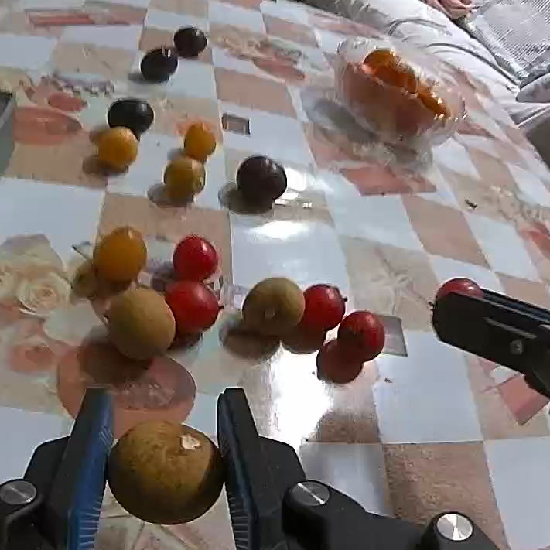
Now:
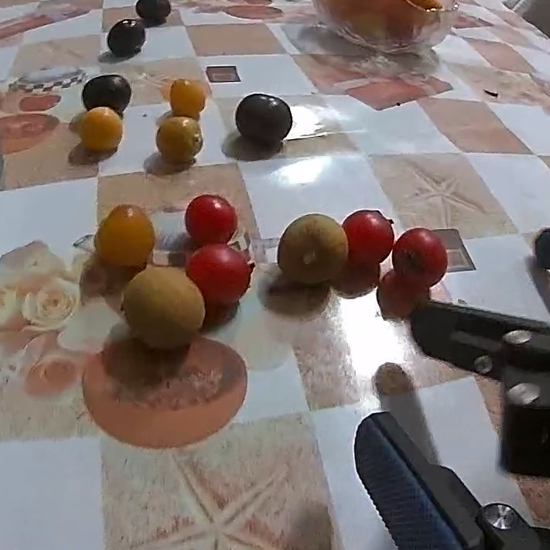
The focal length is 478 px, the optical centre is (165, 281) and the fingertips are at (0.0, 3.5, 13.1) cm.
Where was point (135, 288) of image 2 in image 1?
[120, 303]
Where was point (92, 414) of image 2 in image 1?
[60, 396]
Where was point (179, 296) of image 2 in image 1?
[155, 317]
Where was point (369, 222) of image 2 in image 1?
[326, 295]
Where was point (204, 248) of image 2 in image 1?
[184, 282]
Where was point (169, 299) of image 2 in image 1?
[146, 318]
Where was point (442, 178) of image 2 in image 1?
[400, 270]
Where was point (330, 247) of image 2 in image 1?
[289, 310]
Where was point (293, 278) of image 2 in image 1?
[252, 327]
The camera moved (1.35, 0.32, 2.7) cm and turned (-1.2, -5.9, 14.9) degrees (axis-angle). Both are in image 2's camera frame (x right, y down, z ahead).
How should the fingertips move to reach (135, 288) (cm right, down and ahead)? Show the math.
Same point in image 1: (120, 303)
Lens distortion: small
Corrected for the turn = (120, 303) rotated by (1.2, 5.9, -14.9) degrees = (175, 297)
Shift in x = 175 - 135 = 40 px
Pixels from centre = 175 - 165 = 10 px
Depth = (focal length * move right - pixels from centre * move ahead) / shift = (478 * 1.35 - 10 * 2.7) / 40 = (645.3 - 27) / 40 = 618.3 / 40 = 15.5 cm
Right of the camera = (x - centre x) * depth / focal length = (135 - 165) * 15.5 / 478 = -1.0 cm
Down from the camera = (y - centre y) * depth / focal length = (288 - 281) * 15.5 / 478 = 0.2 cm
From the fingertips = (right, down, depth) - fingertips = (-1.0, 0.2, 15.5) - (0.0, 3.5, 13.1) = (-1.0, -3.3, 2.4) cm
Between the fingers? no
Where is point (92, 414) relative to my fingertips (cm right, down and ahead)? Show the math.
Same point in image 1: (60, 396)
Lens distortion: small
Corrected for the turn = (60, 396) rotated by (1.2, 5.9, -14.9) degrees = (141, 400)
Shift in x = 141 - 92 = 49 px
Pixels from centre = 141 - 165 = -24 px
Depth = (focal length * move right - pixels from centre * move ahead) / shift = (478 * 1.35 - (-24) * 2.7) / 49 = (645.3 - (-64.8)) / 49 = 710.1 / 49 = 14.5 cm
Right of the camera ~ -2.3 cm
Down from the camera ~ 4.2 cm
From the fingertips = (right, down, depth) - fingertips = (-2.3, 4.2, 14.5) - (0.0, 3.5, 13.1) = (-2.3, 0.7, 1.4) cm
Between the fingers? maybe
